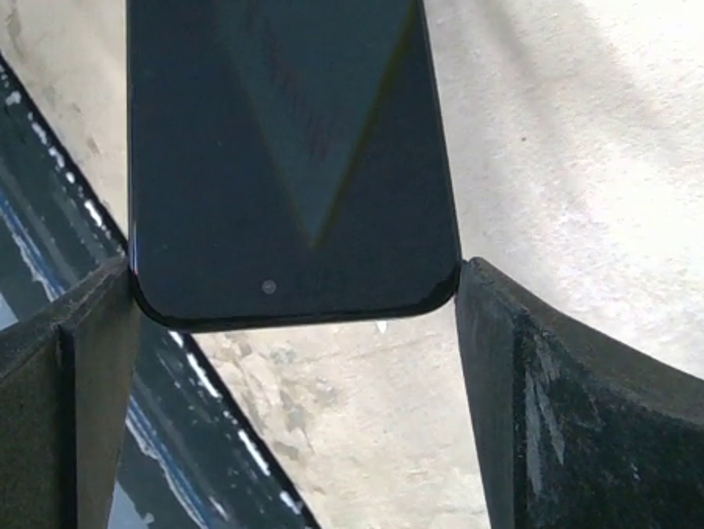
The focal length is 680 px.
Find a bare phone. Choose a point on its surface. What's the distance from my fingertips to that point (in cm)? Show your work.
Where the fingertips would meet: at (299, 272), depth ≈ 15.0 cm
Bare phone: at (291, 215), depth ≈ 13.9 cm
Ahead = object depth - fingertip depth = 13.9 - 15.0 = -1.1 cm
Right of the fingertips ≈ -0.1 cm
Down from the fingertips ≈ -1.3 cm
Total distance = sqrt(ahead^2 + right^2 + down^2) = sqrt((-1.1)^2 + (-0.1)^2 + (-1.3)^2) = 1.7 cm
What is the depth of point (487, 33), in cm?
20.1
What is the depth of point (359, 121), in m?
0.142
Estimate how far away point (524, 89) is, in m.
0.200
